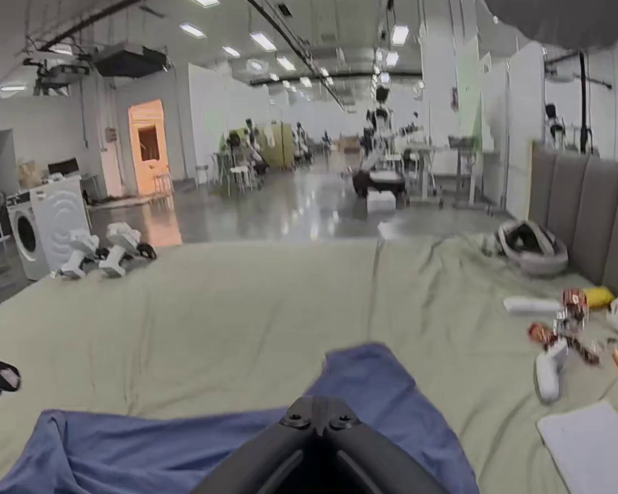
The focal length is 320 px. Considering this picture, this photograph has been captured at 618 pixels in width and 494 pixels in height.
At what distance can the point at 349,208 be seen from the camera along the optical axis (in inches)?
157.46

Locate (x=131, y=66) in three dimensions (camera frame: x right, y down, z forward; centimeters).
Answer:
(-403.8, -416.8, 581.7)

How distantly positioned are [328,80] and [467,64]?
413.1 cm

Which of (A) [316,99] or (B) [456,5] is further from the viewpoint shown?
(A) [316,99]

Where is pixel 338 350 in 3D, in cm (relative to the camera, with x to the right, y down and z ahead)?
(5.2, 18.6, 55.2)

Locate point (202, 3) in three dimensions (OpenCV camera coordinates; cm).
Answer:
(-176.7, -406.8, 410.6)

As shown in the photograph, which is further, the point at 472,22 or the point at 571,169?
the point at 472,22

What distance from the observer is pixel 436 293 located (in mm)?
722

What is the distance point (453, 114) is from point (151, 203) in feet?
20.103

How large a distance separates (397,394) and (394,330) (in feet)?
0.618

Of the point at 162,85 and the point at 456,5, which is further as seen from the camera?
the point at 162,85

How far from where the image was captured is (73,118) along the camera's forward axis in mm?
6006

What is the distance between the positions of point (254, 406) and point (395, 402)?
21.2cm

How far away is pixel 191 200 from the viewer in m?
5.698

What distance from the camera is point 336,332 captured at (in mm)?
614

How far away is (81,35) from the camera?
5.098m

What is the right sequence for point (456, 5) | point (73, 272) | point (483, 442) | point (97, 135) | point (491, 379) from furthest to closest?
1. point (97, 135)
2. point (456, 5)
3. point (73, 272)
4. point (491, 379)
5. point (483, 442)

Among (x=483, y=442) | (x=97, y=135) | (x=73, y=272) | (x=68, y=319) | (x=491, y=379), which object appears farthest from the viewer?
(x=97, y=135)

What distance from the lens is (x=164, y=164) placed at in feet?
23.364

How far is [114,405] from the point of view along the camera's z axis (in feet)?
1.408

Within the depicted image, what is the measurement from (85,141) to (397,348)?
28.213ft

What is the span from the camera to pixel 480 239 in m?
1.062

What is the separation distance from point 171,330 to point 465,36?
6.885 meters
